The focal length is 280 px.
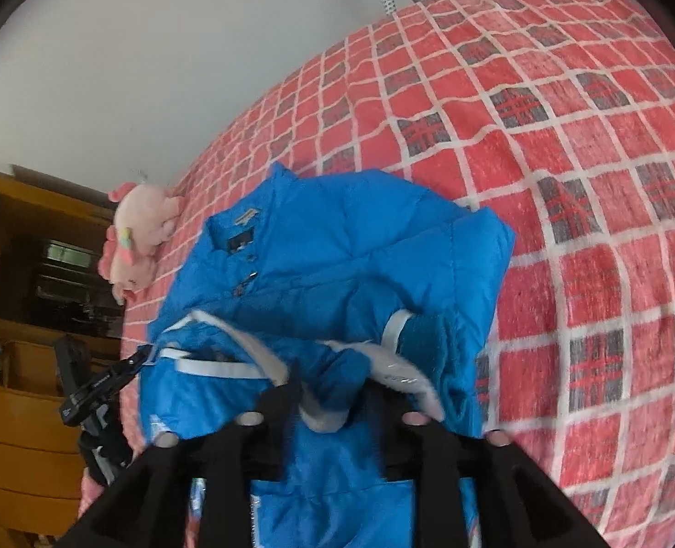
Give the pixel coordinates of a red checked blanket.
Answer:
(583, 173)

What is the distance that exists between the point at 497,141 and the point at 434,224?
0.09m

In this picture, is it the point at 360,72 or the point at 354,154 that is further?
the point at 360,72

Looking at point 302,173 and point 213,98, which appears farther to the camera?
point 213,98

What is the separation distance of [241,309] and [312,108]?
0.908 ft

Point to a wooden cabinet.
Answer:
[15, 348]

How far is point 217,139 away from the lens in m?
0.56

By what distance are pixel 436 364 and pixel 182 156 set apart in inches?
49.93

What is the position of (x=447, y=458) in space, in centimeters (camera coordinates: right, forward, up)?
(2.9, 5.8, -4.8)

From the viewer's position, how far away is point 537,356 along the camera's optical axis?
0.421 ft

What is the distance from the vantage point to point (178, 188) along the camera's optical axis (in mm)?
663

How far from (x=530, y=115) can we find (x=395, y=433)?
0.23 metres

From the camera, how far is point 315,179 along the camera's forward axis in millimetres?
255

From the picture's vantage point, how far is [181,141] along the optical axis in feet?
3.05

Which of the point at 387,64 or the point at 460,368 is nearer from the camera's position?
the point at 460,368

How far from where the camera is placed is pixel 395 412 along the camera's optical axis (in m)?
0.08

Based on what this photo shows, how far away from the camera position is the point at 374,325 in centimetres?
14.6

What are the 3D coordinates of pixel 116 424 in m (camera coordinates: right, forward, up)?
(-0.353, 0.294, -0.233)

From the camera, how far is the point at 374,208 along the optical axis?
202 millimetres
